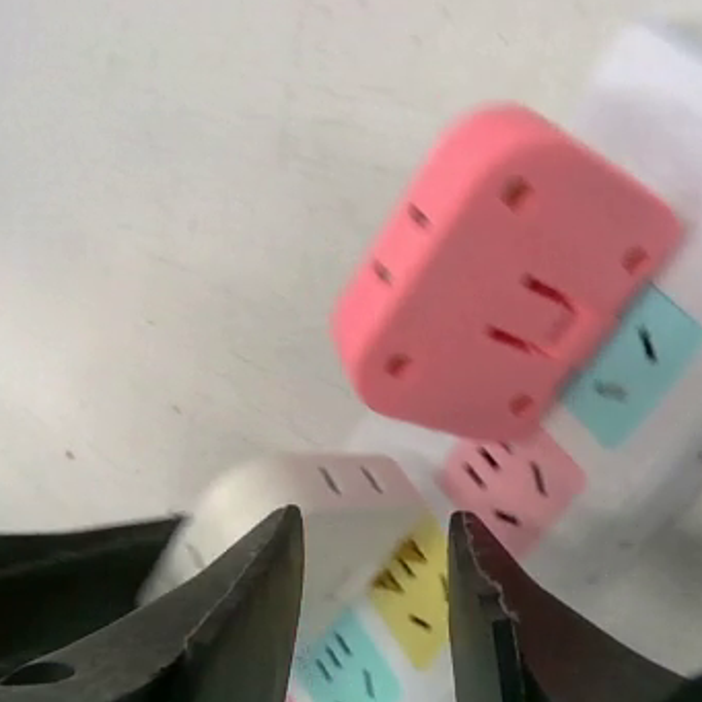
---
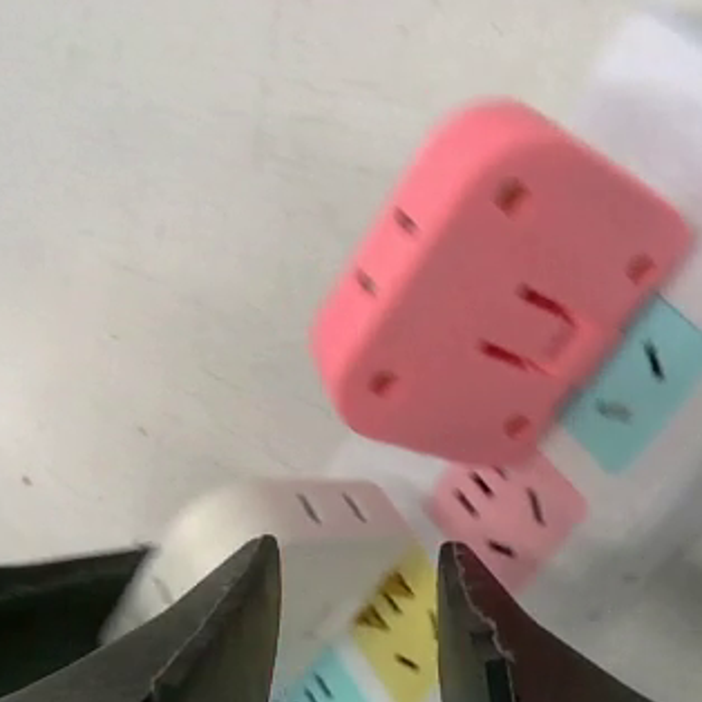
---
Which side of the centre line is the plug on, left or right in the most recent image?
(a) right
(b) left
a

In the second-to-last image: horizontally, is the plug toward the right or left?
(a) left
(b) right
b

